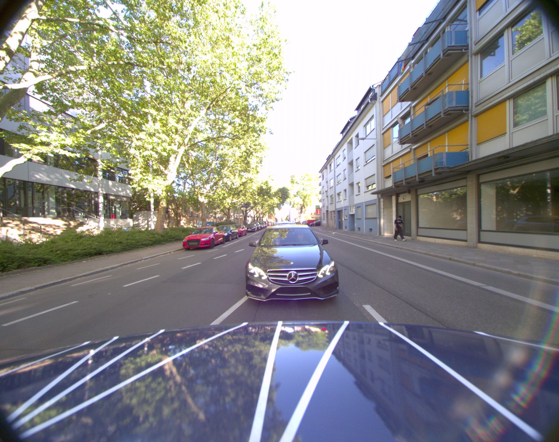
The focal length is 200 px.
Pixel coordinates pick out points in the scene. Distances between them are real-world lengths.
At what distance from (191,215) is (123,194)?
25.4 meters

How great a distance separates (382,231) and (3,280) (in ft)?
68.0

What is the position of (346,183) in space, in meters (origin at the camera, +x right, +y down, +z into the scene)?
(9.02, -5.43, 26.83)

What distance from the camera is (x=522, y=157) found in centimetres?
657

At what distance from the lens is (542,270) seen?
568 cm

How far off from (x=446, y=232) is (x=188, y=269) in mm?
12884

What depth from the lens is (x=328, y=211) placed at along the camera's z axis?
1575 inches

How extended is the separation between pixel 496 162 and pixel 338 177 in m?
24.4

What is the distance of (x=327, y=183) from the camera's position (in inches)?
1570

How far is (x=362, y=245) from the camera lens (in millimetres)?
13105

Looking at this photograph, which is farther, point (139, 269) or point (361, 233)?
point (361, 233)

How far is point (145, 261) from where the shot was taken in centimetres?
944

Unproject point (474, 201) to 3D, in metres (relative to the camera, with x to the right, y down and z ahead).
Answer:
(8.79, -0.99, 8.92)

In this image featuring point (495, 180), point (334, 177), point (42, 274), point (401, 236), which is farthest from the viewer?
point (334, 177)

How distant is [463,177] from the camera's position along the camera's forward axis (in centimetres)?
930

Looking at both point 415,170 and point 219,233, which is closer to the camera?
point 415,170

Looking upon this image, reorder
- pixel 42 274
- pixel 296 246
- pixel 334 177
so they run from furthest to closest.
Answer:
pixel 334 177, pixel 42 274, pixel 296 246

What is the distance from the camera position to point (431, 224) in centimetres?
1281

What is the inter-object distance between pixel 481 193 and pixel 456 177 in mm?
1425

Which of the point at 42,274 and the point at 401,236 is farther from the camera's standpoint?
the point at 401,236

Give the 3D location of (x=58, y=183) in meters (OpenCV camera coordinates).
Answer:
(-21.31, -3.78, 18.84)

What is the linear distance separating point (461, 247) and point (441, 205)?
13.8ft

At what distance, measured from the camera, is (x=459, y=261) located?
7333mm
